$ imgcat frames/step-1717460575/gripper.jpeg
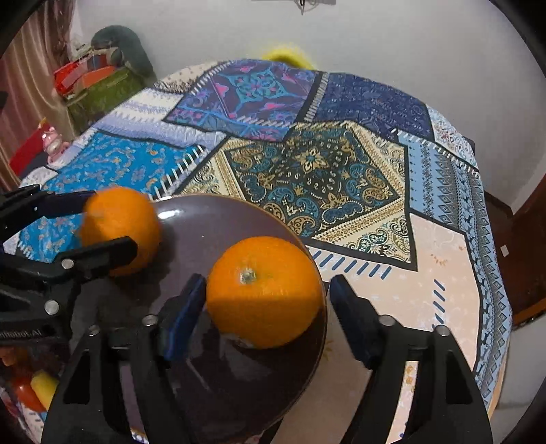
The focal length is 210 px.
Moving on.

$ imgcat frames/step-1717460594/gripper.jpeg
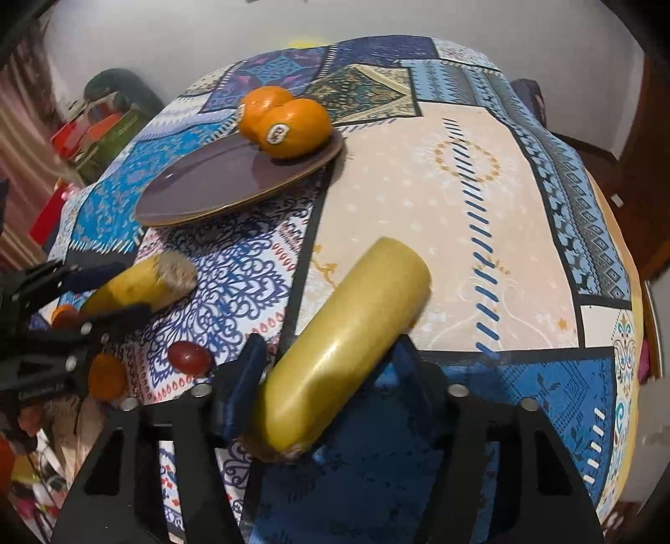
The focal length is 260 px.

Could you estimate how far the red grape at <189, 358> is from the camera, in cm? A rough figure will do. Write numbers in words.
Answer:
twelve centimetres
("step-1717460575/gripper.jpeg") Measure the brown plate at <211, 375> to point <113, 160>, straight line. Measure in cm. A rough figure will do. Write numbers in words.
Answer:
twenty-nine centimetres
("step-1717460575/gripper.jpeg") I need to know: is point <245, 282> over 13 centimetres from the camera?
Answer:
nope
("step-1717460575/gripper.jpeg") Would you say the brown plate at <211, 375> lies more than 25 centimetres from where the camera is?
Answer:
nope
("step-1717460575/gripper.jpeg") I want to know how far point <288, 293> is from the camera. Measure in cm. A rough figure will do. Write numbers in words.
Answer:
nine centimetres
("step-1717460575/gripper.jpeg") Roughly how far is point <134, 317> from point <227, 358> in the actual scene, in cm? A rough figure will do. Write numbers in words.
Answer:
seven centimetres
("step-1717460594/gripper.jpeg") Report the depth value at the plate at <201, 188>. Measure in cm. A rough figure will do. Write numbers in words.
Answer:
twenty-one centimetres
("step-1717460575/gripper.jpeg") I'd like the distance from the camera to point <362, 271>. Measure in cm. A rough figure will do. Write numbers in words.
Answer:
fifteen centimetres
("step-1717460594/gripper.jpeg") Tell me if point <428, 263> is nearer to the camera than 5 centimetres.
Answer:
nope
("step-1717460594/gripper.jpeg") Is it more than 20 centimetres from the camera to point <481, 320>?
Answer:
nope
